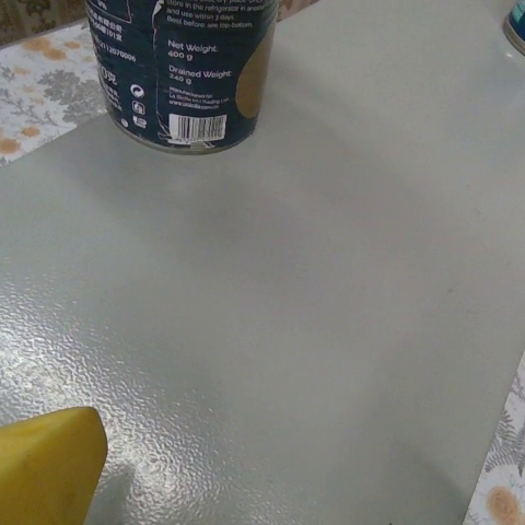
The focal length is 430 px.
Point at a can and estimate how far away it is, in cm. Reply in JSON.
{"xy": [183, 65], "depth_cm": 15.4}
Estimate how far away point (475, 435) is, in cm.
15.0
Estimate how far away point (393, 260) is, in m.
0.185
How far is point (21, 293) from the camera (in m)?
0.139
